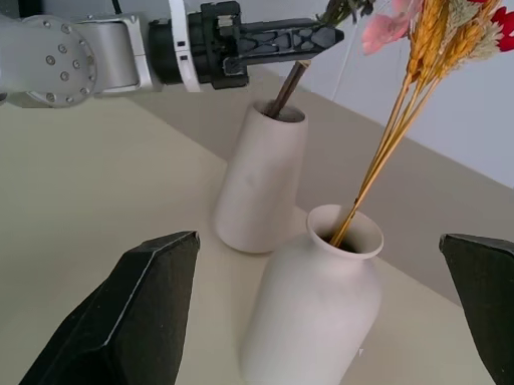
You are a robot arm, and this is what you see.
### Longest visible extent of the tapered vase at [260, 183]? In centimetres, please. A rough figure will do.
Around 15 cm.

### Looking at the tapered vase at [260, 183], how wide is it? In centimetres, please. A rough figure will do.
Around 7 cm.

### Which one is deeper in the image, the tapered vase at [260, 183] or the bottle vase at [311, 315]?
The tapered vase.

